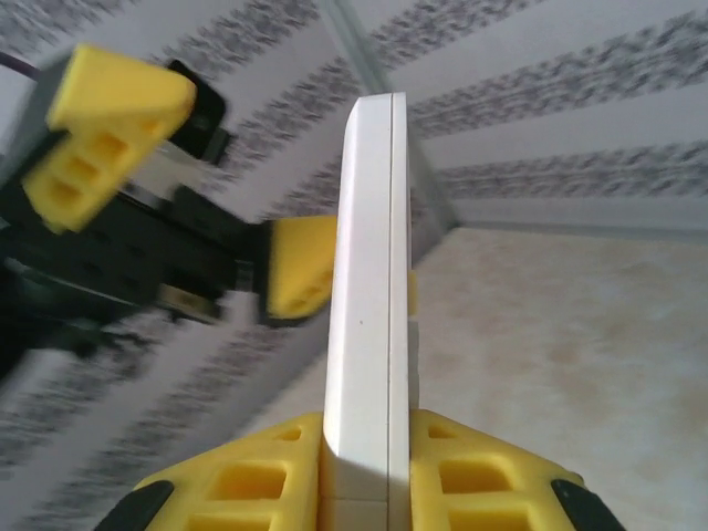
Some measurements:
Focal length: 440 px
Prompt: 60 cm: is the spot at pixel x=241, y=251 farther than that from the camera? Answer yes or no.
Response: No.

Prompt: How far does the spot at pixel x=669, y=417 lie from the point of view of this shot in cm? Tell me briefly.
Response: Maybe 36.3 cm.

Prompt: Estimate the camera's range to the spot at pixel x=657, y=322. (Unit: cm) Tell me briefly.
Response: It's about 44.0 cm away.

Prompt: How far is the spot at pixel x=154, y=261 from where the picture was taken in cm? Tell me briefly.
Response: Approximately 19.9 cm.

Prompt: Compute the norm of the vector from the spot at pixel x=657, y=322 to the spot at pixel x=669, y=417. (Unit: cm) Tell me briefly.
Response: That's roughly 11.4 cm.

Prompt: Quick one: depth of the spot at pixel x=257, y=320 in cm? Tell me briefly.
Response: The spot at pixel x=257, y=320 sits about 22.8 cm away.

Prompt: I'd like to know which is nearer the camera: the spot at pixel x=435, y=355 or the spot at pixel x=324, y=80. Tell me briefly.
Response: The spot at pixel x=435, y=355 is closer to the camera.

